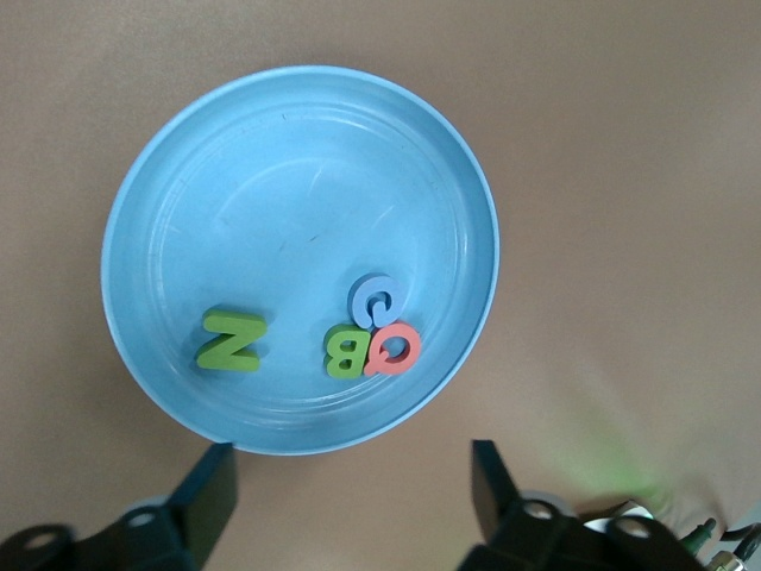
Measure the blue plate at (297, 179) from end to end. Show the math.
Physical size ≈ 19.6 cm
Endpoints: (101, 261), (498, 261)
Size in the image = 498 − 101 = 397 px
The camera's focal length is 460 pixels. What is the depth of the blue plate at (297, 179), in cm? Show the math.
Distance = focal length × physical size ÷ size in the image = 460 × 19.6 ÷ 397 = 22.7 cm
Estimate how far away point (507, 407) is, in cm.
33.4
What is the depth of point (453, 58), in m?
0.243
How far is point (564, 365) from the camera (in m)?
0.342
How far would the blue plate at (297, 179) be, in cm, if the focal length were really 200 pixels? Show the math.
Distance = focal length × physical size ÷ size in the image = 200 × 19.6 ÷ 397 = 9.9 cm
